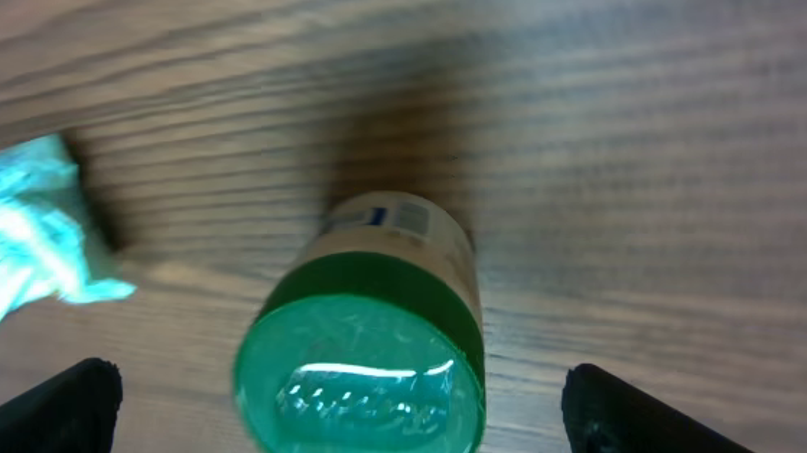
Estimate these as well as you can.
If the green-lidded jar is struck on the side facing toward the pale green packet at 2,244, which way does it get knocked from the camera's view, left or right?
A. left
B. right
Answer: B.
From the camera's spot, on which side of the pale green packet at 2,244 should I tell someone to look for the green-lidded jar, left or right?
A. right
B. left
Answer: A.
